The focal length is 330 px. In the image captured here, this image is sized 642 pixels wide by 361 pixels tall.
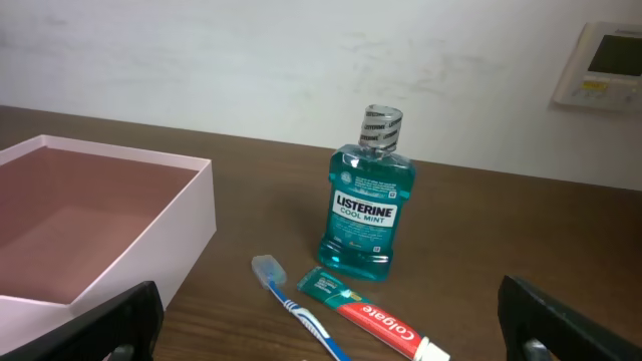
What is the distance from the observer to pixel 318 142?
24.84 inches

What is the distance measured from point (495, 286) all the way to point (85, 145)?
466 millimetres

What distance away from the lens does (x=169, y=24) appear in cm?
55.8

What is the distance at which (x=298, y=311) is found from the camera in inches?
11.10

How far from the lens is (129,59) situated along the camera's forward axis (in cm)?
59.3

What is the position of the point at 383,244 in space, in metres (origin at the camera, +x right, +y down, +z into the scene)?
(0.063, 0.062, 0.313)

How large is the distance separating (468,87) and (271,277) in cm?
46.2

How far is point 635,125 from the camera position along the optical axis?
0.556 m

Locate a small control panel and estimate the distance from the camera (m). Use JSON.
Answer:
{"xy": [602, 64], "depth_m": 0.514}

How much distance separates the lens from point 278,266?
1.085ft

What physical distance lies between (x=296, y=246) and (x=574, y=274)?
1.081 feet

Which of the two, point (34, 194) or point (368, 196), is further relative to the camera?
point (34, 194)

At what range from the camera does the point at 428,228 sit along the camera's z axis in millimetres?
432

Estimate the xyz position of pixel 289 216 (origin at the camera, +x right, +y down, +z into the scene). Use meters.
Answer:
(-0.037, 0.048, 0.426)

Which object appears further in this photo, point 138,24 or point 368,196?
point 138,24

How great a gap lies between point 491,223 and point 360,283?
24.3 cm

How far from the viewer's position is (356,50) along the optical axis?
0.547 m

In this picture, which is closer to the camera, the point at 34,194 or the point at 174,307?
the point at 174,307
